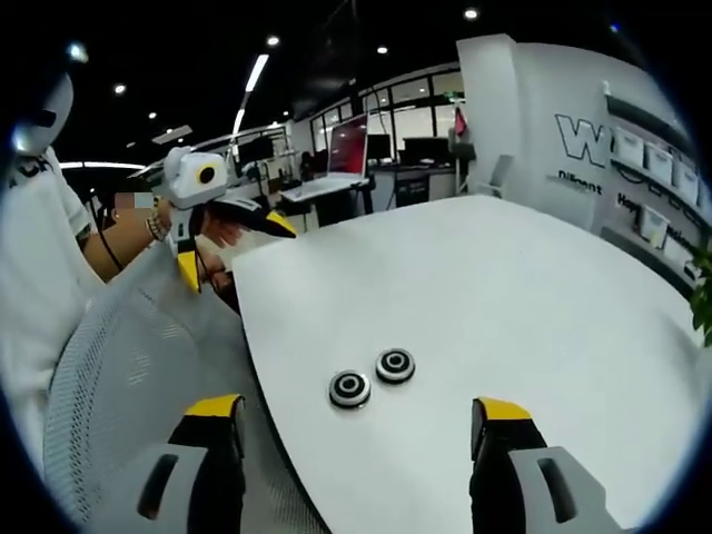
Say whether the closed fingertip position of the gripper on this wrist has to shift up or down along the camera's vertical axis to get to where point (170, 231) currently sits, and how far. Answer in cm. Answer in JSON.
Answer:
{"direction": "up", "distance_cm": 12.5}

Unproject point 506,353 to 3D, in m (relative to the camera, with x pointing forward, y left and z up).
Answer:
(0.249, -0.189, -0.089)

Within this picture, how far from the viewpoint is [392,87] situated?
2660 millimetres

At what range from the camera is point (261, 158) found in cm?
257.3

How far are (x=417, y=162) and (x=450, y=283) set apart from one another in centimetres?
201.3

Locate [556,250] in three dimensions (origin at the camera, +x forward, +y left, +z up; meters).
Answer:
(0.466, -0.538, 0.090)

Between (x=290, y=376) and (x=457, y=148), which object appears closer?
(x=290, y=376)

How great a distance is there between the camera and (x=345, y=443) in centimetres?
18.6

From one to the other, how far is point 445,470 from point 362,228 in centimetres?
59.6

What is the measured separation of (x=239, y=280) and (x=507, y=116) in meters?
2.206

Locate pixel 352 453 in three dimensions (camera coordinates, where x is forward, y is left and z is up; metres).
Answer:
(0.176, 0.006, -0.156)

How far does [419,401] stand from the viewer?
0.713 feet

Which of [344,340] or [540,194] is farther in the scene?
[540,194]

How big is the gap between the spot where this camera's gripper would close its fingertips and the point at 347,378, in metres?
0.109

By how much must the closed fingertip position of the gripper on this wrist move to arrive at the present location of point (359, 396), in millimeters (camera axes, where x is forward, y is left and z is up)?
(86, 3, -48)

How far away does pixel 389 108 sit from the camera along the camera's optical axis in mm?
2908

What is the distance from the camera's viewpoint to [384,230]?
2.033 feet

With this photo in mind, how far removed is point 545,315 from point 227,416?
1.361ft

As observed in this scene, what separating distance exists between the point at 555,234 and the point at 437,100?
2866 mm

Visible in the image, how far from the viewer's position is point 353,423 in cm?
20.3

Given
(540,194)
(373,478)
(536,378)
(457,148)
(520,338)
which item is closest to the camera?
(373,478)

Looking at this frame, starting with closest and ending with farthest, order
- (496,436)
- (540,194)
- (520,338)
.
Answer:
(496,436) < (520,338) < (540,194)

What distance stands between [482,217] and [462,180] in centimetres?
169.9

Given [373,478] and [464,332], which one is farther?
[464,332]

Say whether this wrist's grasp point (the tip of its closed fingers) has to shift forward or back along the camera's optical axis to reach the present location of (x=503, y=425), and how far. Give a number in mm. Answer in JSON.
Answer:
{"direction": "back", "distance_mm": 57}

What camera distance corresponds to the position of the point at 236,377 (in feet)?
0.818

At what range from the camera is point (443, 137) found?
2.254 meters
